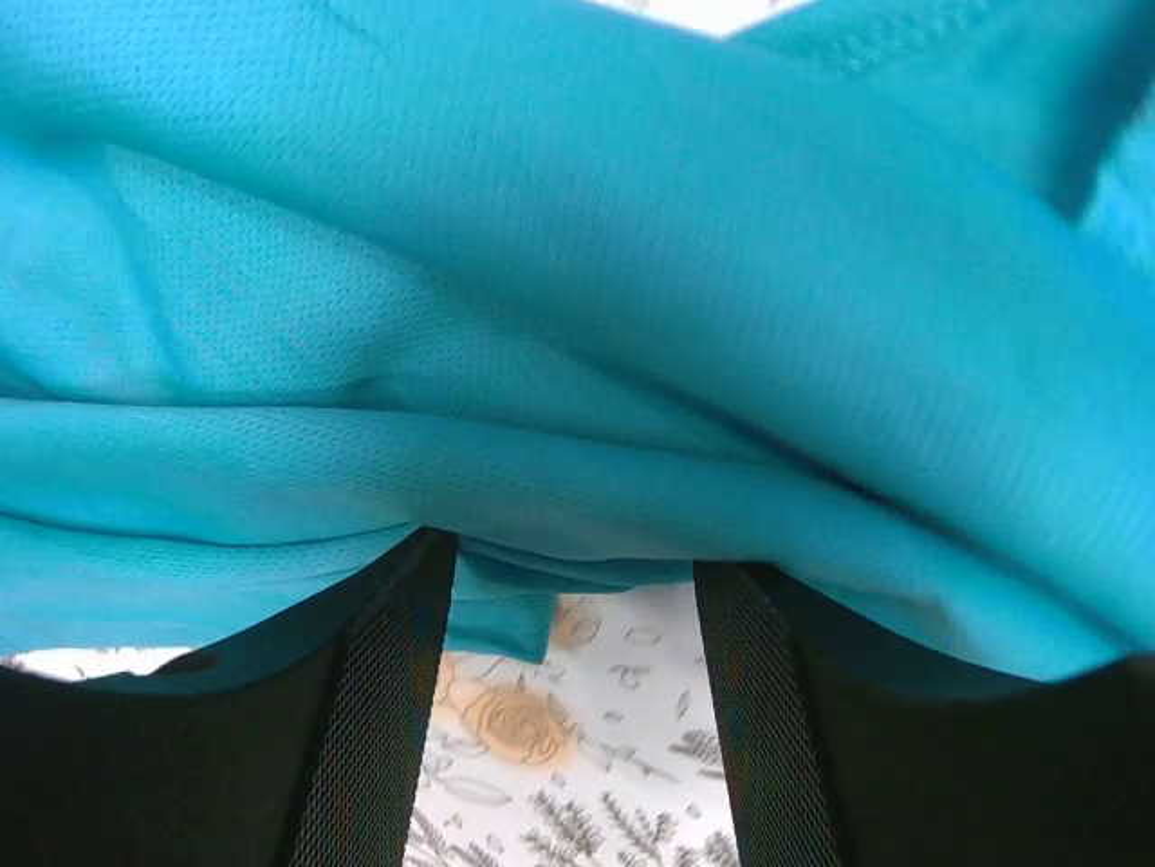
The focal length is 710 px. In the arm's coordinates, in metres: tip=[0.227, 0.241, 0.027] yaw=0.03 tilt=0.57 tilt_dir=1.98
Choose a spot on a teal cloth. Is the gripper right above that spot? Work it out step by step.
Teal cloth: pixel (600, 293)
Spot straight below the gripper: (571, 532)
Error right in the image ~ 0.012 m
Error up in the image ~ 0.054 m
Image right, in the arm's axes = (cos(yaw), sin(yaw)) = (cos(0.03), sin(0.03)) = (1.000, 0.030)
Image up, in the arm's axes = (-sin(yaw), cos(yaw)) = (-0.030, 1.000)
Move = error right * image right + error up * image up = 0.012 * (1.000, 0.030) + 0.054 * (-0.030, 1.000) = (0.010, 0.054) m
Target = tip + move = (0.227, 0.241) + (0.010, 0.054) = (0.237, 0.295) m
Distance to move = sqrt(0.010**2 + 0.054**2) = 0.055 m
Lined up (within 0.02 m)? 0.055 >= 0.02, so no
